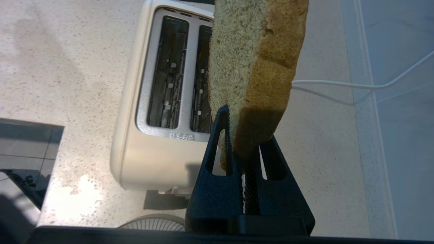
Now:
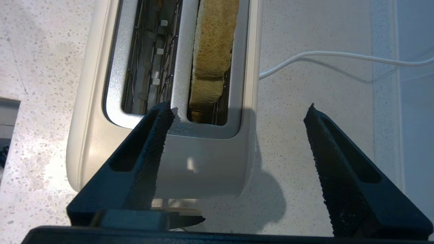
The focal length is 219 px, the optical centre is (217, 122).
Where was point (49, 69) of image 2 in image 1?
[85, 102]
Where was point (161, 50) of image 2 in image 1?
[171, 84]
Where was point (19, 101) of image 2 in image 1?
[63, 127]
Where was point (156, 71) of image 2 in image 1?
[167, 100]
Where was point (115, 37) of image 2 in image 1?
[143, 77]
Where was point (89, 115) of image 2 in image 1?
[127, 127]
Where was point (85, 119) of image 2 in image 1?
[125, 128]
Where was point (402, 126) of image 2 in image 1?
[383, 141]
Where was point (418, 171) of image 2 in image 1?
[400, 180]
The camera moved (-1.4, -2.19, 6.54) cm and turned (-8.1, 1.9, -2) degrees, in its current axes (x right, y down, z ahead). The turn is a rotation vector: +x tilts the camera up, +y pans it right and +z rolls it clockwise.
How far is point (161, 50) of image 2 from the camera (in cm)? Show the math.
In image 1: (171, 84)
Lens distortion: small
Corrected for the turn = (171, 84) rotated by (8.1, -1.9, 2) degrees = (164, 49)
Disparity in x = 164 - 161 = 3 px, too small to triangulate
Depth ≈ 20.6 cm
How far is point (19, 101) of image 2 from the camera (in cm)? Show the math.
In image 1: (63, 127)
Lens distortion: small
Corrected for the turn = (63, 127) rotated by (8.1, -1.9, 2) degrees = (51, 90)
Disparity in x = 51 - 19 = 32 px
Pixels from centre = 51 - 217 = -166 px
Depth = (focal length × move right - pixels from centre × move ahead) / disparity = (219 × (-1.4) - (-166) × 6.54) / 32 = (-306.6 - (-1085.64)) / 32 = 779.04 / 32 = 24.3 cm
